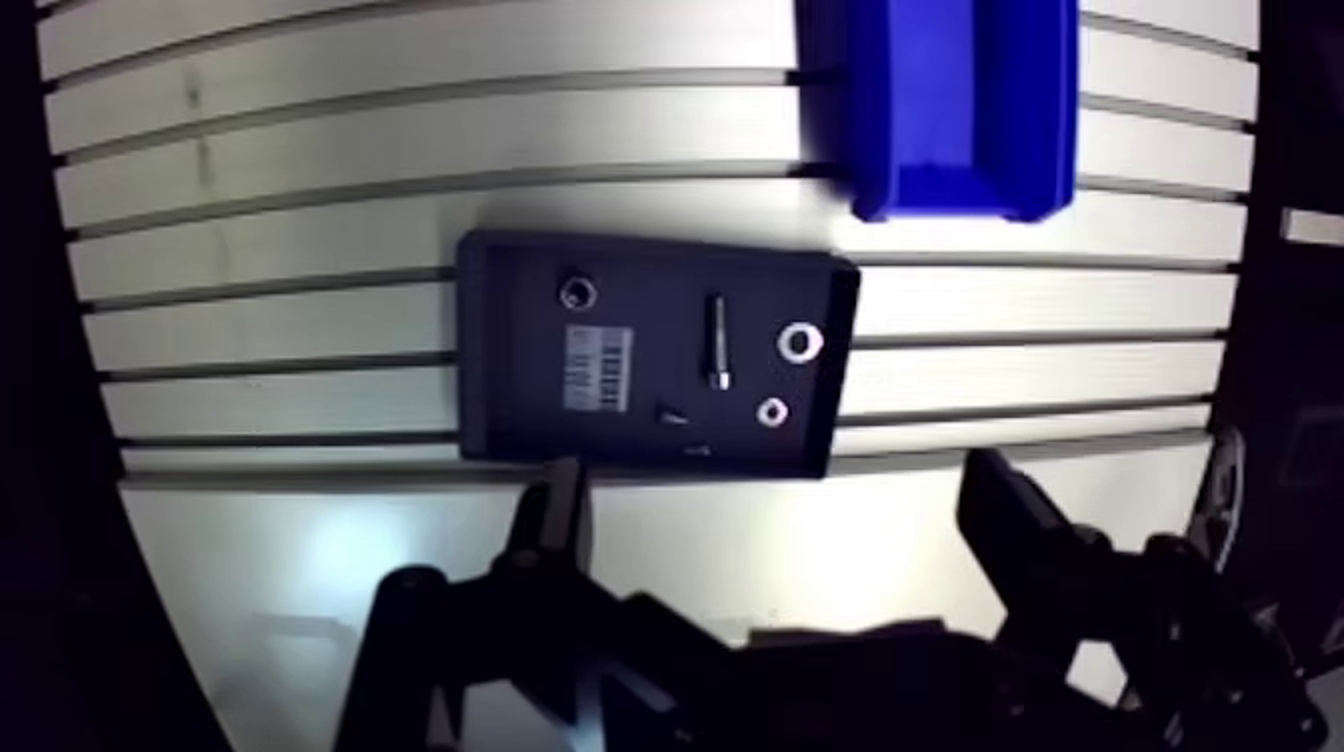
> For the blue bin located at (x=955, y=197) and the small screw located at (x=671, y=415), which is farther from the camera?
The small screw.
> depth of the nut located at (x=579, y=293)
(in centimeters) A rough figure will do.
Around 41 centimeters.
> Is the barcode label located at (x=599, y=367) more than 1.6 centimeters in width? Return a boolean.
True
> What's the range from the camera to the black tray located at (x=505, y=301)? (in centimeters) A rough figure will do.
Around 41 centimeters.
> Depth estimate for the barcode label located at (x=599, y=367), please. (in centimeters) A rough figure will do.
Around 43 centimeters.
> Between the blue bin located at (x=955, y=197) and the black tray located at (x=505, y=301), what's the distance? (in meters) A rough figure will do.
Around 0.25 meters.
